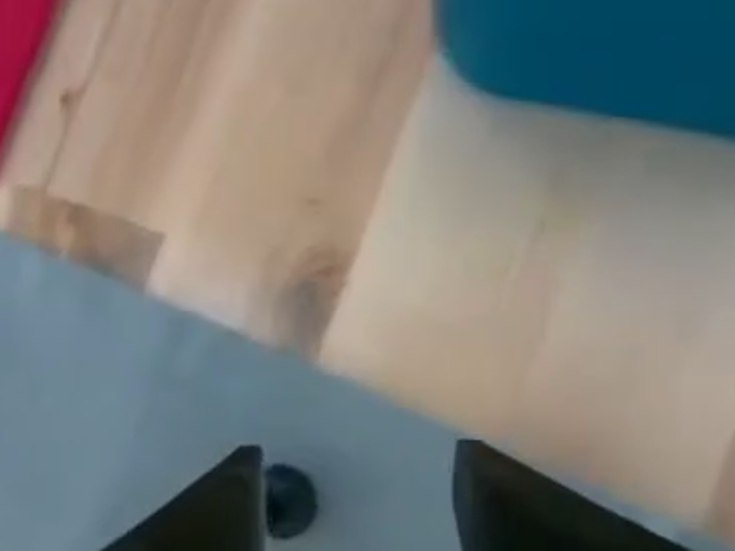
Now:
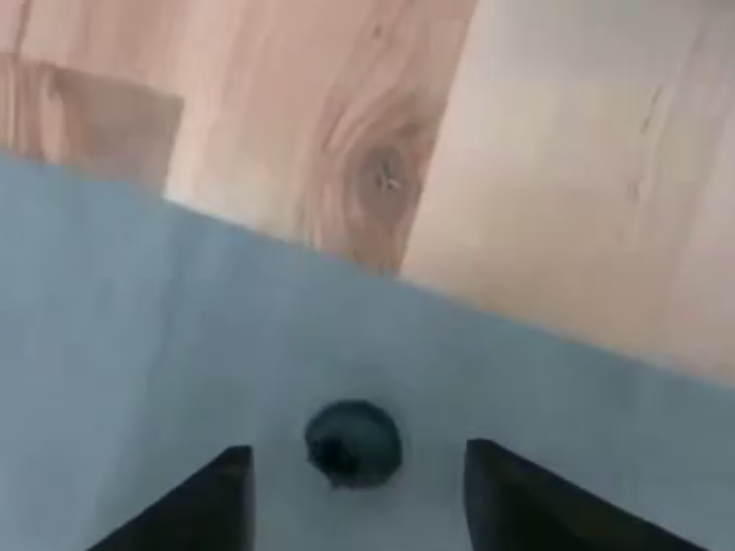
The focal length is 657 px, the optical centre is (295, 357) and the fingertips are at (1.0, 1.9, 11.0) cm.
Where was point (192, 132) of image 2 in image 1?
[171, 257]
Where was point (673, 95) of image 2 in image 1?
[522, 258]
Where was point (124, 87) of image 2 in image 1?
[122, 223]
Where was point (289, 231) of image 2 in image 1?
[237, 334]
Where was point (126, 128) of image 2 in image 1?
[119, 252]
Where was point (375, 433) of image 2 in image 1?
[300, 491]
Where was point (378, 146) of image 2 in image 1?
[305, 280]
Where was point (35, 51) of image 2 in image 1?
[58, 192]
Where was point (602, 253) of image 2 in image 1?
[472, 368]
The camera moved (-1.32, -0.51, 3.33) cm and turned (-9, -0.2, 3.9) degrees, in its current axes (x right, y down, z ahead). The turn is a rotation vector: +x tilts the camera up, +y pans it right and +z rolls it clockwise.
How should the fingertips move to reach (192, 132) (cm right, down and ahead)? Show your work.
Match in image 1: (171, 257)
Lens distortion: small
With the camera's turn undone = (171, 257) rotated by (9, 0.2, -3.9) degrees = (159, 157)
Disparity in x = 159 − 192 = -33 px
Pixels from centre = 159 − 295 = -136 px
Depth = (focal length × move right − pixels from centre × move ahead) ÷ disparity = (657 × (-1.32) − (-136) × 3.33) ÷ (-33) = (-867.24 − (-452.88)) ÷ (-33) = -414.36 ÷ (-33) = 12.6 cm
Right of the camera = (x − centre x) × depth ÷ focal length = (192 − 295) × 12.6 ÷ 657 = -2.0 cm
Down from the camera = (y − centre y) × depth ÷ focal length = (132 − 357) × 12.6 ÷ 657 = -4.3 cm
Offset = (right, down, depth) − fingertips = (-2.0, -4.3, 12.6) − (1.0, 1.9, 11.0) = (-3.0, -6.2, 1.6) cm
Would the fingertips close on that exact spot? no
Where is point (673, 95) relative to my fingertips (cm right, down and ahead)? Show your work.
Match in image 1: (522, 258)
Lens distortion: small
With the camera's turn undone = (522, 258) rotated by (9, 0.2, -3.9) degrees = (522, 133)
Disparity in x = 522 − 673 = -151 px
Pixels from centre = 522 − 295 = 227 px
Depth = (focal length × move right − pixels from centre × move ahead) ÷ disparity = (657 × (-1.32) − 227 × 3.33) ÷ (-151) = (-867.24 − 755.91) ÷ (-151) = -1623.15 ÷ (-151) = 10.7 cm
Right of the camera = (x − centre x) × depth ÷ focal length = (673 − 295) × 10.7 ÷ 657 = 6.2 cm
Down from the camera = (y − centre y) × depth ÷ focal length = (95 − 357) × 10.7 ÷ 657 = -4.3 cm
Offset = (right, down, depth) − fingertips = (6.2, -4.3, 10.7) − (1.0, 1.9, 11.0) = (5.2, -6.2, -0.3) cm
Would the fingertips close on that exact spot? no
